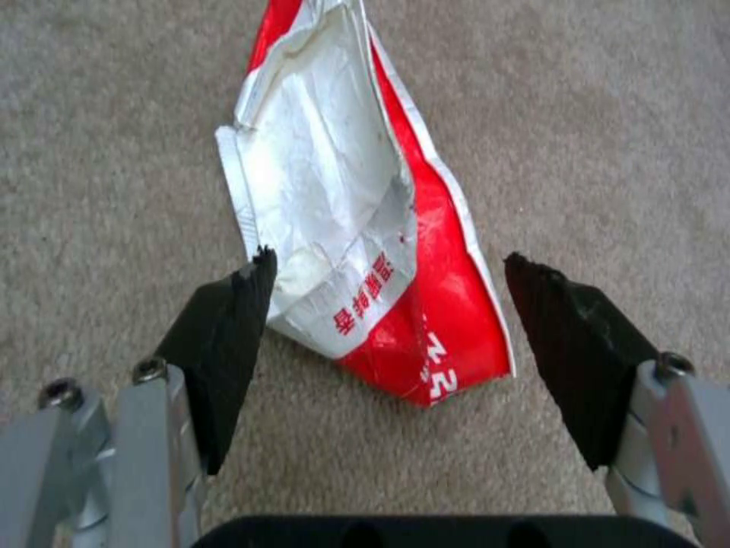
Could you figure out which of the point at 489,264 and the point at 372,488 is farther away? Tell me briefly.
the point at 489,264
Tell me if the point at 26,85 is nearer to the camera than 20 centimetres. Reply YES or NO.
YES
How much distance separates the camera from the point at 305,39? Tell me briefly.
14.7 centimetres from the camera.
